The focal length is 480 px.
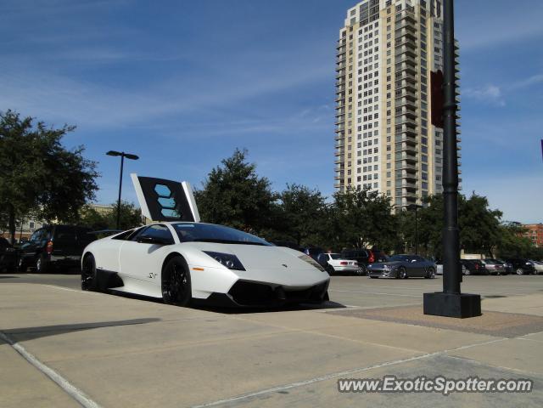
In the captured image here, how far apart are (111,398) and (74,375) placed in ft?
1.92

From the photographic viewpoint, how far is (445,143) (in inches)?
279

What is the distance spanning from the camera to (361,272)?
28484mm

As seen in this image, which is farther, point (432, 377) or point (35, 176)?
point (35, 176)

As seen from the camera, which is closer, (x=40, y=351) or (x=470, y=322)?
(x=40, y=351)

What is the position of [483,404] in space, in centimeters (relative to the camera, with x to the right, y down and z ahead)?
(129, 122, 290)

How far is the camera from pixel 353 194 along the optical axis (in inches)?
1793

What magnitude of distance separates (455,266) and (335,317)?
6.38 ft

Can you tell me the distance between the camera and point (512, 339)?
4.98 meters

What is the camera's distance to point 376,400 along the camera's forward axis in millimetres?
2918

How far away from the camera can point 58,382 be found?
308 cm

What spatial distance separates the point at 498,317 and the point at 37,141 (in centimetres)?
2468

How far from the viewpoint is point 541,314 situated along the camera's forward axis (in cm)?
750

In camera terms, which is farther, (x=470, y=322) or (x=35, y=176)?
(x=35, y=176)

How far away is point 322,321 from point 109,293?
456 centimetres

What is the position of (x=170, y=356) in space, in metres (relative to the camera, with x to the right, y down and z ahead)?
(-0.81, 1.22, 3.80)

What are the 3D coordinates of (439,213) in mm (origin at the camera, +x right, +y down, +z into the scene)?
(17901, 1037, 50625)

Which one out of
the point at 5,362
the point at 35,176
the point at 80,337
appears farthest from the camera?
the point at 35,176

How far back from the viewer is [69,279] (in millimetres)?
14250

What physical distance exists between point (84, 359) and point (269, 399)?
1641 mm

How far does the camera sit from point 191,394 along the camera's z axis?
290cm

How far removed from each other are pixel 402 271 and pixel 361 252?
18.2ft

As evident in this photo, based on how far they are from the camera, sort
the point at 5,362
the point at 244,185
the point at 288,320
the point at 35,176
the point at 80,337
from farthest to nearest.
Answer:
the point at 244,185 → the point at 35,176 → the point at 288,320 → the point at 80,337 → the point at 5,362
